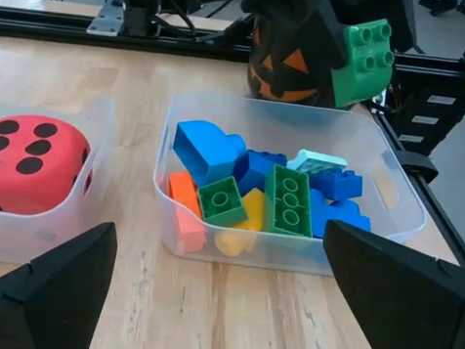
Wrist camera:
sensor-to-binned bricks seen at (260, 196) distance	27.2 cm
the binned bricks seen at (260, 196) side relative to gripper (left/right)	right
